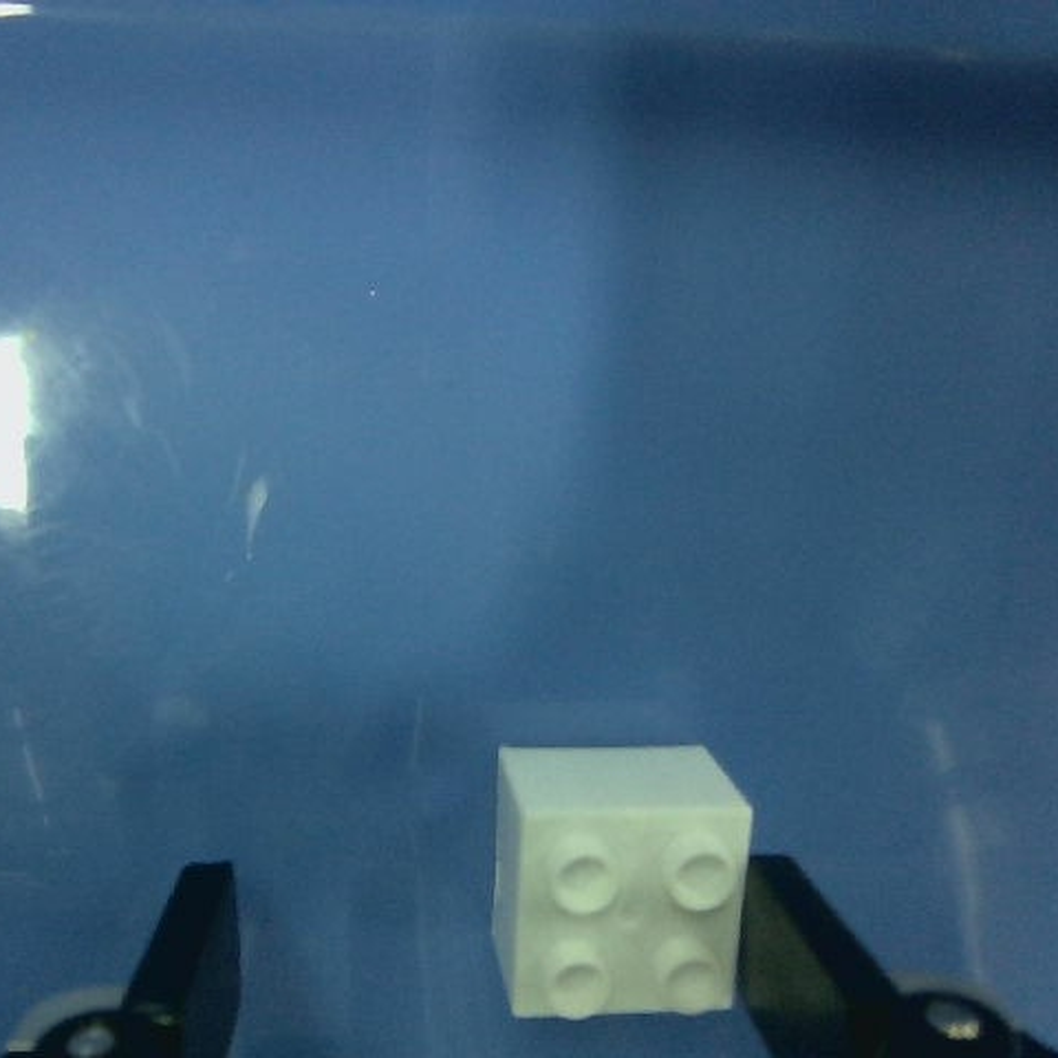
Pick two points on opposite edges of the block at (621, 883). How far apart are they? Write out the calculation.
Actual size ≈ 3.6 cm
Edges: (621, 748), (621, 1012)
Size in pixels = 1012 − 748 = 264 px
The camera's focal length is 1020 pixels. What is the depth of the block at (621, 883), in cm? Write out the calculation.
Distance from the camera = focal length × actual size ÷ size in pixels = 1020 × 3.6 ÷ 264 = 13.9 cm
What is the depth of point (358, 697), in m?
0.15
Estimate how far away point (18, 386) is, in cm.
13.8
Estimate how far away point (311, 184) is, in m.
0.14
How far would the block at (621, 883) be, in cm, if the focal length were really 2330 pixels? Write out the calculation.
Distance from the camera = focal length × actual size ÷ size in pixels = 2330 × 3.6 ÷ 264 = 31.8 cm
